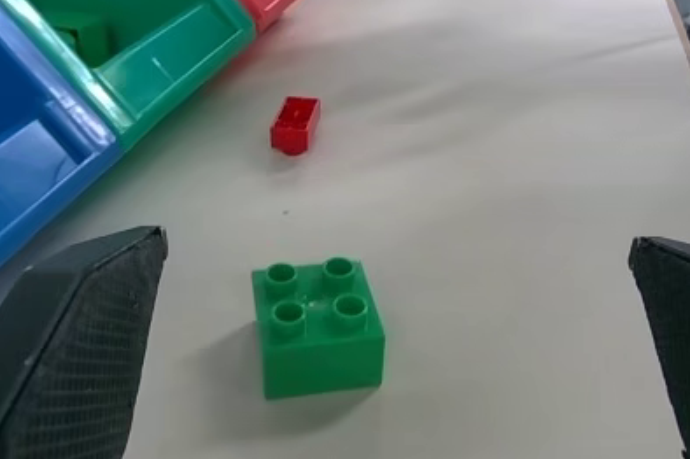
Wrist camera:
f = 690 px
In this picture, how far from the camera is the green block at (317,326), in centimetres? Approximately 18.0 cm
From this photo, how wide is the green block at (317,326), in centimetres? Approximately 3.1 cm
